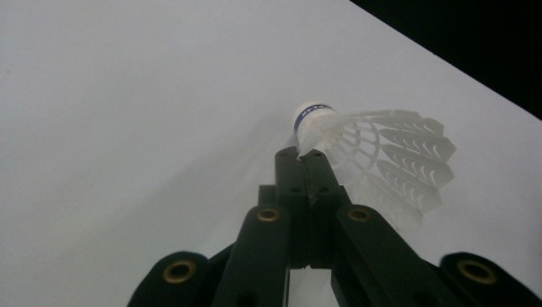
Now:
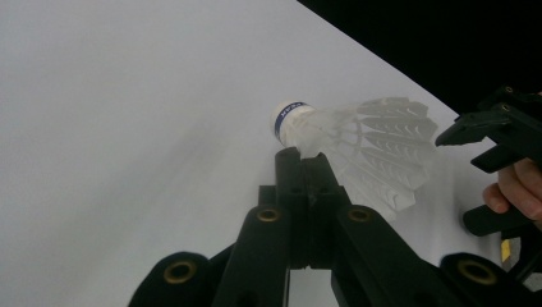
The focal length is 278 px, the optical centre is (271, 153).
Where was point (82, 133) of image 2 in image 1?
[109, 180]
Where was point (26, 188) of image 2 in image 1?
[20, 259]
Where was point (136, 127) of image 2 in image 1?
[178, 173]
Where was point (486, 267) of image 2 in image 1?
on the gripper
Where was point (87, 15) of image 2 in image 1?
[140, 34]
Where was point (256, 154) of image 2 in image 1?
hidden
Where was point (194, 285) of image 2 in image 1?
on the gripper
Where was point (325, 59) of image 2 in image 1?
[419, 89]
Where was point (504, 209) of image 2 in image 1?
out of view
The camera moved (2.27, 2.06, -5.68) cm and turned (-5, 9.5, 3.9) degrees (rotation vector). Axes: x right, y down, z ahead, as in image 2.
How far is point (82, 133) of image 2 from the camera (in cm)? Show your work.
Same point in image 1: (109, 180)
Lens distortion: small
Corrected for the turn = (109, 180) rotated by (5, -9.5, -3.9) degrees = (43, 171)
Disparity in x = 43 - 82 = -39 px
Pixels from centre = 43 - 271 = -228 px
Depth = (focal length * move right - pixels from centre * move ahead) / disparity = (278 * 2.27 - (-228) * (-5.68)) / (-39) = (631.06 - 1295.04) / (-39) = -663.98 / (-39) = 17.0 cm
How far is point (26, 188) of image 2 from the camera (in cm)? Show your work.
Same point in image 1: (20, 259)
Lens distortion: small
Corrected for the turn = (20, 259) rotated by (5, -9.5, -3.9) degrees = (-58, 270)
Disparity in x = -58 - 26 = -84 px
Pixels from centre = -58 - 271 = -329 px
Depth = (focal length * move right - pixels from centre * move ahead) / disparity = (278 * 2.27 - (-329) * (-5.68)) / (-84) = (631.06 - 1868.72) / (-84) = -1237.66 / (-84) = 14.7 cm
